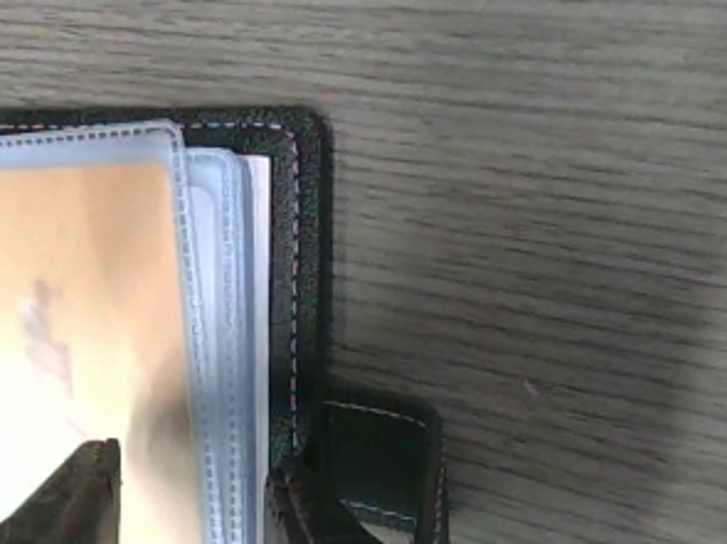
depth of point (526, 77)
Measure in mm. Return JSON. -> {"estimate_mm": 129}
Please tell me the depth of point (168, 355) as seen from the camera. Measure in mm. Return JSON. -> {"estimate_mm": 149}
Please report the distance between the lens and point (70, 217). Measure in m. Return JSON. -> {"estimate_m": 0.15}
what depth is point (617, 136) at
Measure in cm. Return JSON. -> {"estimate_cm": 13}
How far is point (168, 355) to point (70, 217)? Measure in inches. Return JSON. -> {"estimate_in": 1}
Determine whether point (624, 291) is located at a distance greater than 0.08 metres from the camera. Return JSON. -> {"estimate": true}
